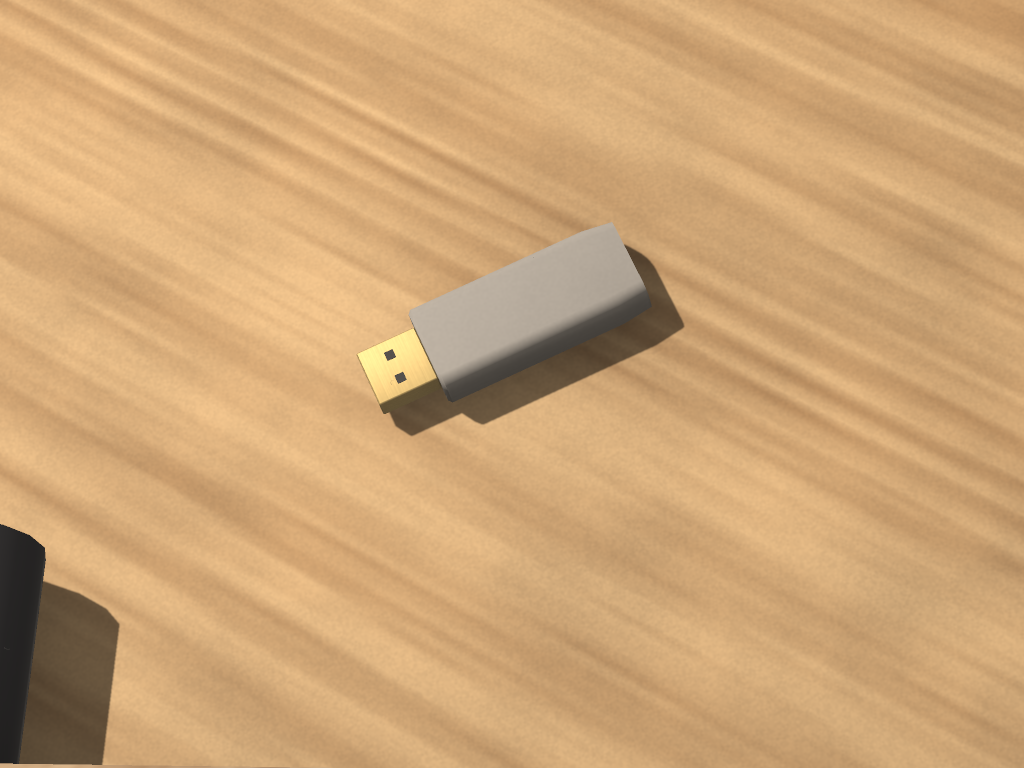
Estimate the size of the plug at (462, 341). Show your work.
True size ~ 5.4 cm
Edge pixels: (370, 384), (633, 263)
Apparent size = sqrt((633 - 370)**2 + (384 - 263)**2) = 289 px
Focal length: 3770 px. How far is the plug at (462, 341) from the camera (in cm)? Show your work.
Depth = focal length * true size / apparent size = 3770 * 5.4 / 289 = 70.4 cm
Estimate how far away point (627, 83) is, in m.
0.727
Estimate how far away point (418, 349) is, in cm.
70.1
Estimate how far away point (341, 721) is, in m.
0.679
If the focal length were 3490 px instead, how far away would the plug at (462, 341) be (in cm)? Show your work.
Depth = focal length * true size / apparent size = 3490 * 5.4 / 289 = 65.2 cm
